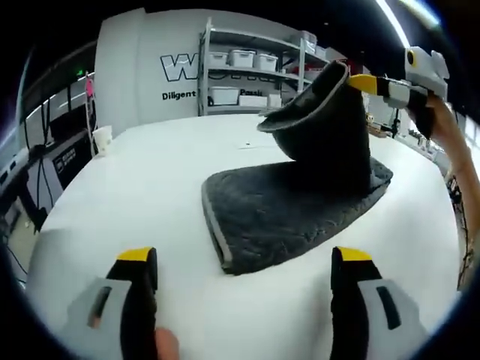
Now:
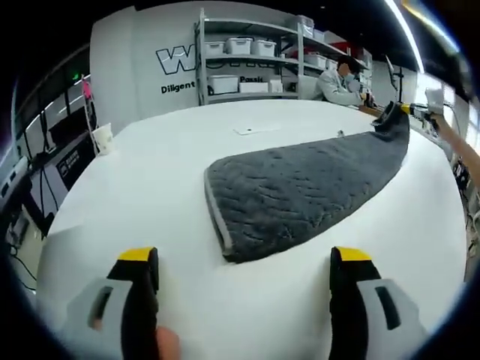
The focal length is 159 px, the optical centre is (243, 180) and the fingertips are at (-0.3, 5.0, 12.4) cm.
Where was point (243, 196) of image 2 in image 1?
[241, 212]
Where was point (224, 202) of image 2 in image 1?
[223, 216]
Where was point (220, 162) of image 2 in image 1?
[218, 176]
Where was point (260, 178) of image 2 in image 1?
[257, 194]
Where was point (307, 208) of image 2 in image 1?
[302, 224]
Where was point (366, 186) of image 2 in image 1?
[358, 203]
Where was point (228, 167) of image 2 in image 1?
[226, 182]
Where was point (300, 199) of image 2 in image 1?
[295, 215]
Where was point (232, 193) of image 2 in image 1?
[231, 208]
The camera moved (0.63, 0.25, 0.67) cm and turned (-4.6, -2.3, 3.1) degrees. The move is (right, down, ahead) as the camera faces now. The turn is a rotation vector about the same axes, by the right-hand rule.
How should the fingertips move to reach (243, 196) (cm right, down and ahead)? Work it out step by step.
In image 1: (241, 212)
Lens distortion: small
With the camera's turn undone = (241, 212) rotated by (4.6, 2.3, -3.1) degrees = (249, 199)
Parallax in x = 249 - 243 = 6 px, too small to triangulate
Estimated depth ≈ 16.4 cm
Right of the camera = (x - centre x) · depth / focal length = (243 - 243) · 16.4 / 159 = 0.0 cm
Down from the camera = (y - centre y) · depth / focal length = (196 - 180) · 16.4 / 159 = 1.7 cm
From the fingertips = (right, down, depth) - fingertips = (0.0, 1.7, 16.4) - (-0.3, 5.0, 12.4) = (0.3, -3.3, 4.0) cm
Between the fingers? no
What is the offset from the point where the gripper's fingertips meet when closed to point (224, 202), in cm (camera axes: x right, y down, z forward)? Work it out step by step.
In image 1: (223, 216)
Lens distortion: small
With the camera's turn undone = (223, 216) rotated by (4.6, 2.3, -3.1) degrees = (231, 204)
Parallax in x = 231 - 224 = 7 px, too small to triangulate
Estimated depth ≈ 15.9 cm
Right of the camera = (x - centre x) · depth / focal length = (224 - 243) · 15.9 / 159 = -1.9 cm
Down from the camera = (y - centre y) · depth / focal length = (202 - 180) · 15.9 / 159 = 2.2 cm
From the fingertips = (right, down, depth) - fingertips = (-1.9, 2.2, 15.9) - (-0.3, 5.0, 12.4) = (-1.6, -2.8, 3.5) cm
Between the fingers? no
